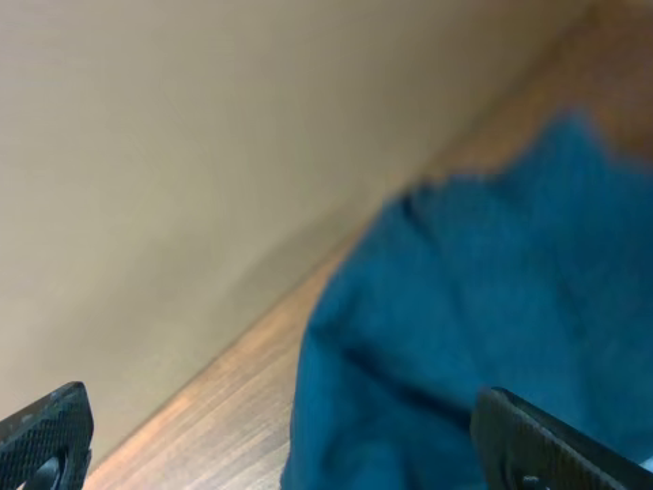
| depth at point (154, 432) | 17.7 inches |
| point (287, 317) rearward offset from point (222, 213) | 4.7 inches |
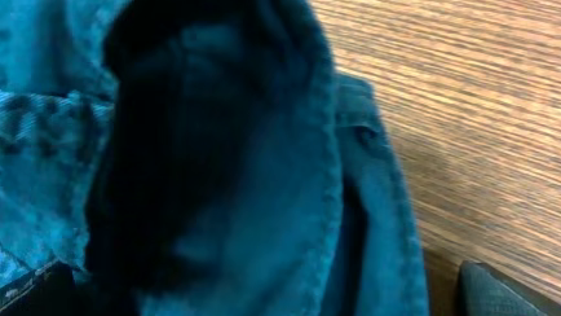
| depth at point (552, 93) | 4.5 inches |
